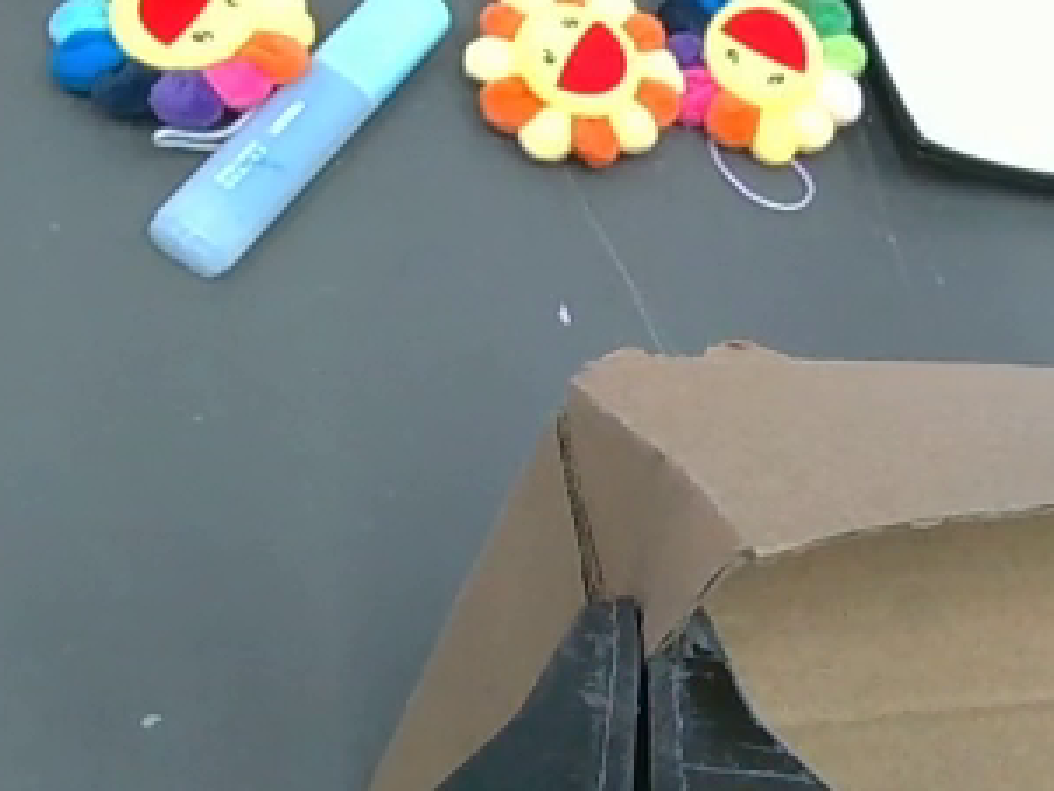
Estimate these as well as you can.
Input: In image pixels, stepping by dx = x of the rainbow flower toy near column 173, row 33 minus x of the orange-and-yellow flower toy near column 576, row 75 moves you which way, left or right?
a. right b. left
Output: b
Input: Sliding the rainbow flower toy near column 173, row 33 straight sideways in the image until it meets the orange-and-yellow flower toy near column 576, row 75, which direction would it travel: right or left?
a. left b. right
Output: b
